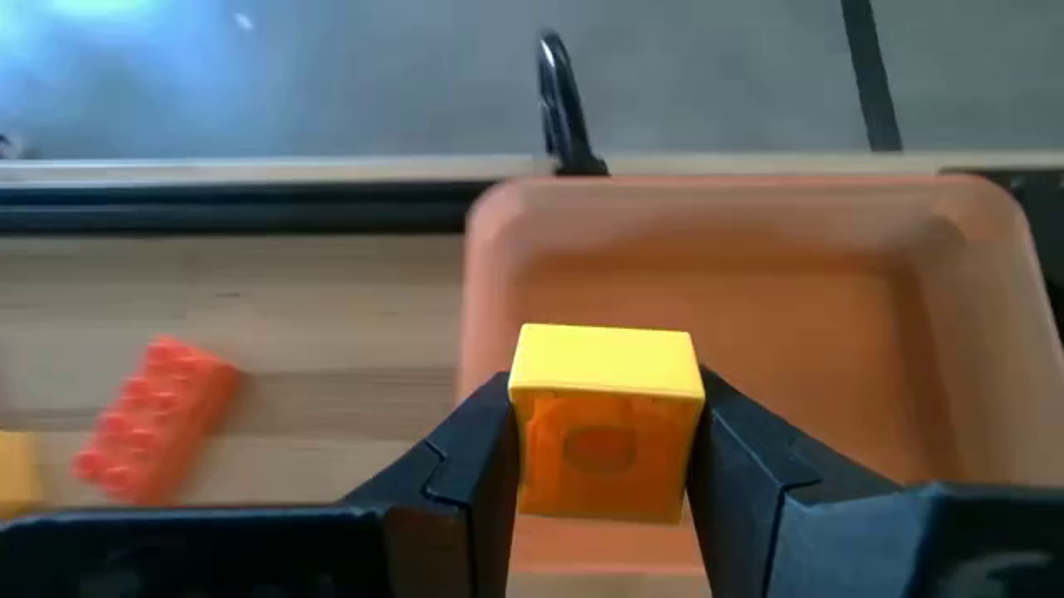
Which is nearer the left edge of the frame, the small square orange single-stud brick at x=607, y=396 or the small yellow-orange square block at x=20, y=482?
The small yellow-orange square block

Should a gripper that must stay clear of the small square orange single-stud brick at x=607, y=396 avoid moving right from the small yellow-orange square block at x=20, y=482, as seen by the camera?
Yes

